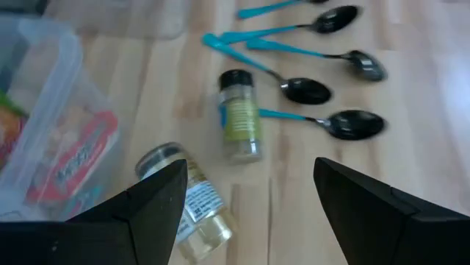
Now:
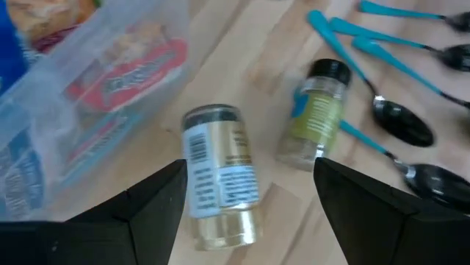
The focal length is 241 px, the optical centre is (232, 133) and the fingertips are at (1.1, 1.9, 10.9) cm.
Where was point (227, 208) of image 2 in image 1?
[199, 221]
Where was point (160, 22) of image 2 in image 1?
[81, 104]
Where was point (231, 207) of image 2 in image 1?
[202, 219]
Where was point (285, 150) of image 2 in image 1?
[228, 155]
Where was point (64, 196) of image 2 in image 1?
out of view
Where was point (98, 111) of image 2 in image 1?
[60, 201]
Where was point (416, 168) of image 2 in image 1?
[330, 118]
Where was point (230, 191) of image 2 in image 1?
[196, 207]
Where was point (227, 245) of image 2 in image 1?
[213, 248]
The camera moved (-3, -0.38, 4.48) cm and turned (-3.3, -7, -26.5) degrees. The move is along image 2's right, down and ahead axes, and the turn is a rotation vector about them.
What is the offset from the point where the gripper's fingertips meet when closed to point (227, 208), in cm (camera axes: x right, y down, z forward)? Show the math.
Same point in image 1: (199, 221)
Lens distortion: small
Without the rotation = (199, 221) rotated by (3.3, 7, 26.5) degrees = (197, 188)
Disparity in x = 197 - 227 = -30 px
Pixels from centre = 197 - 232 = -35 px
Depth = (focal length * move right - pixels from centre * move ahead) / disparity = (241 * (-3) - (-35) * 4.48) / (-30) = (-723 - (-156.8)) / (-30) = -566.2 / (-30) = 18.9 cm
Right of the camera = (x - centre x) * depth / focal length = (227 - 232) * 18.9 / 241 = -0.4 cm
Down from the camera = (y - centre y) * depth / focal length = (208 - 133) * 18.9 / 241 = 5.9 cm
Offset = (right, down, depth) - fingertips = (-0.4, 5.9, 18.9) - (1.1, 1.9, 10.9) = (-1.5, 4.0, 8.0) cm
Is that point where the fingertips would close? no
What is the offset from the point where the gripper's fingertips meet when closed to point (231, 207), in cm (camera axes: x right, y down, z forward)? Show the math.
Same point in image 1: (202, 219)
Lens distortion: small
Without the rotation = (202, 219) rotated by (3.3, 7, 26.5) degrees = (200, 188)
Disparity in x = 200 - 231 = -31 px
Pixels from centre = 200 - 232 = -32 px
Depth = (focal length * move right - pixels from centre * move ahead) / disparity = (241 * (-3) - (-32) * 4.48) / (-31) = (-723 - (-143.36)) / (-31) = -579.64 / (-31) = 18.7 cm
Right of the camera = (x - centre x) * depth / focal length = (231 - 232) * 18.7 / 241 = -0.1 cm
Down from the camera = (y - centre y) * depth / focal length = (207 - 133) * 18.7 / 241 = 5.7 cm
Offset = (right, down, depth) - fingertips = (-0.1, 5.7, 18.7) - (1.1, 1.9, 10.9) = (-1.2, 3.8, 7.8) cm
Is that point where the fingertips would close? no
